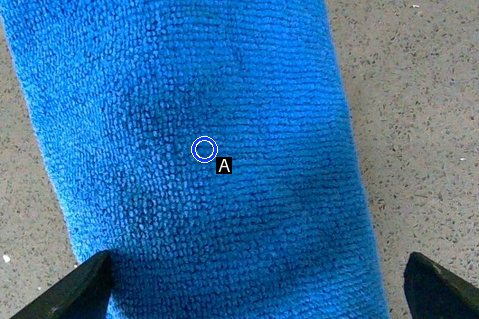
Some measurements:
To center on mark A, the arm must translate left.
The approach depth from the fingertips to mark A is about 0.6 cm.
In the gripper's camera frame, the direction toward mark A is up.
